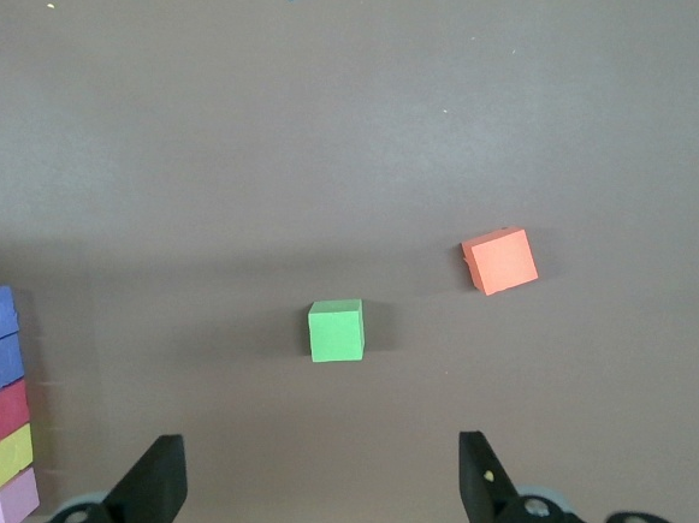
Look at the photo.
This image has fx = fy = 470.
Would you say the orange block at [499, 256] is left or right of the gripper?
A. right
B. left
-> A. right
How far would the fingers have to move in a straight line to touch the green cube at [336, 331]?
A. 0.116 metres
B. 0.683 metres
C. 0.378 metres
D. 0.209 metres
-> C. 0.378 metres
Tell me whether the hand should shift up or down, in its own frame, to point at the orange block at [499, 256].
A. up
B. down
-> A. up
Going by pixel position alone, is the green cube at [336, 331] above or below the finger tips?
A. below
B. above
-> B. above
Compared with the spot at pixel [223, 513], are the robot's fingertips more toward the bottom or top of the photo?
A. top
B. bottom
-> A. top
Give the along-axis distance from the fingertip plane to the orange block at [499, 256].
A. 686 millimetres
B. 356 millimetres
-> B. 356 millimetres
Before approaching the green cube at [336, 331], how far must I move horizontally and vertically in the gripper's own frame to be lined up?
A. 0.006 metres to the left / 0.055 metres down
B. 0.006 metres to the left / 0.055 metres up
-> A. 0.006 metres to the left / 0.055 metres down
